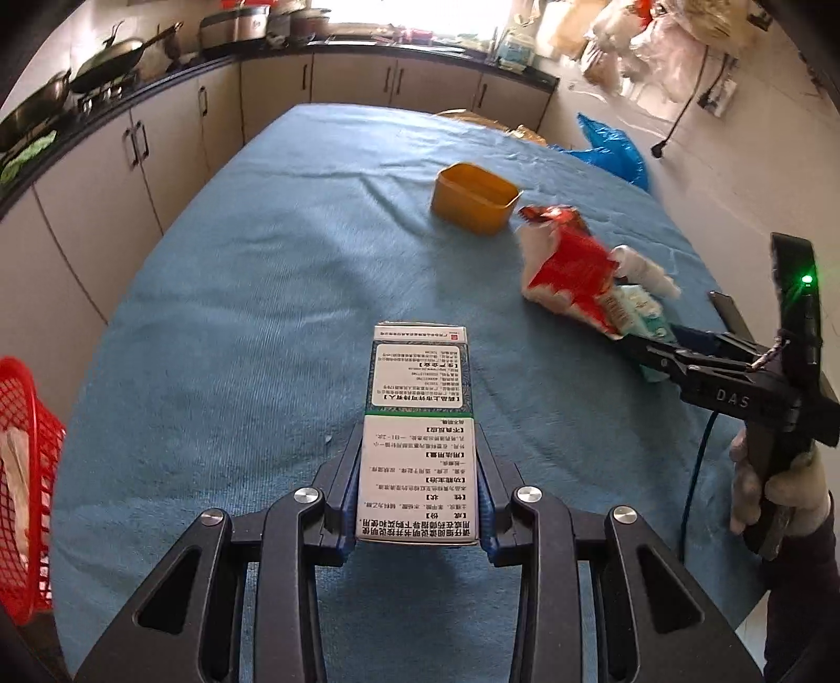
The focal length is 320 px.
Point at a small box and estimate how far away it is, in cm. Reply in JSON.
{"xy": [418, 494], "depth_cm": 8.3}
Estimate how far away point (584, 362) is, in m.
0.188
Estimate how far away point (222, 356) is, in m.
0.142
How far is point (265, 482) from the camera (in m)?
0.115
